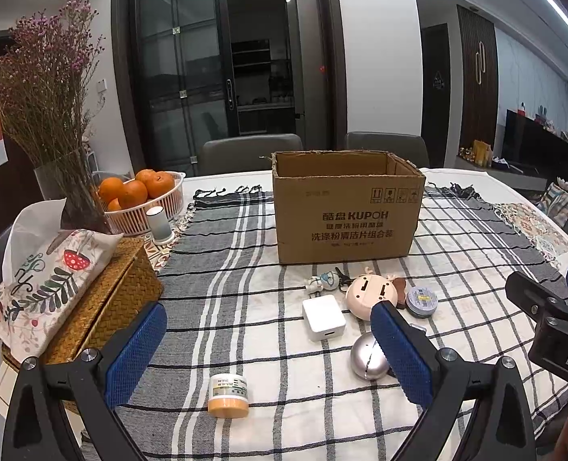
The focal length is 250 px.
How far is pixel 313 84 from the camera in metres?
1.538

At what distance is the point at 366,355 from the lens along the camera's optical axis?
0.230 meters

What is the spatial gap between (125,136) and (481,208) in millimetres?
2012

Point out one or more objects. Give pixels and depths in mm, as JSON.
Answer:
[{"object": "grey round tin", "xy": [421, 301], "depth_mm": 292}, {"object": "silver egg-shaped case", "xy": [367, 356], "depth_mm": 229}, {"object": "small figurine keychain", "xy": [323, 280], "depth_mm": 340}, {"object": "open cardboard box", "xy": [347, 208], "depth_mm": 340}, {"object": "white charger cube", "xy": [323, 317], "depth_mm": 283}, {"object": "small candle", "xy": [160, 223], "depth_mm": 453}]

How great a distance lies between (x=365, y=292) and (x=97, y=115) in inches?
79.23

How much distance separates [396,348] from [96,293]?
30.1cm

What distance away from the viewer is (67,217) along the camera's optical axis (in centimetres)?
32.5

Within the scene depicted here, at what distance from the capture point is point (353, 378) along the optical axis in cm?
23.1

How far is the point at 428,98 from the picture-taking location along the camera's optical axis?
2744 mm

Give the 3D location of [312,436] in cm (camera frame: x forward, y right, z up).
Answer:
(17.8, 3.2, -19.9)

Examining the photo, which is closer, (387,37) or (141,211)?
(141,211)

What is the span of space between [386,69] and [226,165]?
4.253 ft

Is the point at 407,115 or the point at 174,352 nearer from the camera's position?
the point at 174,352

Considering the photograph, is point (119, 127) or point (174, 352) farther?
point (119, 127)

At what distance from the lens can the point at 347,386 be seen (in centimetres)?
22.3

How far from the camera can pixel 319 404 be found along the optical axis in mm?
209

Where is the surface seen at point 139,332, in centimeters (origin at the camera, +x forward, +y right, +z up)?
(8.0, -5.6, -4.1)

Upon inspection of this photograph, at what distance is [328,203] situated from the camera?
336 mm
